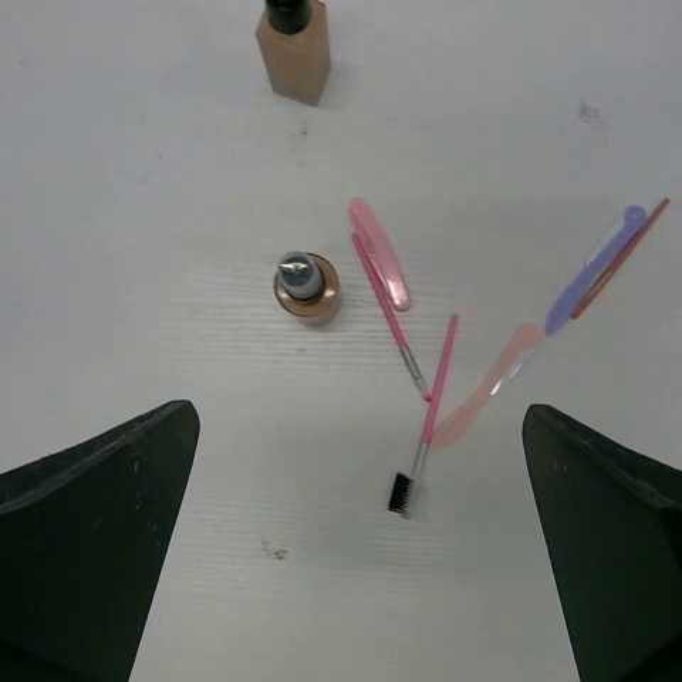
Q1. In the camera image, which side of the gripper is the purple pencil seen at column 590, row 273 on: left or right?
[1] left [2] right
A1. 2

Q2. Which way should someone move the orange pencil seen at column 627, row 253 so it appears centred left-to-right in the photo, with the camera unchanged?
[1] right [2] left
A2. 2

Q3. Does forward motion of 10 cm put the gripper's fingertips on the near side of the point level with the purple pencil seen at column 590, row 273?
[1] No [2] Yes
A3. 2

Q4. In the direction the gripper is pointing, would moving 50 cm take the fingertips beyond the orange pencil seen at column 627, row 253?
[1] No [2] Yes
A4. 2

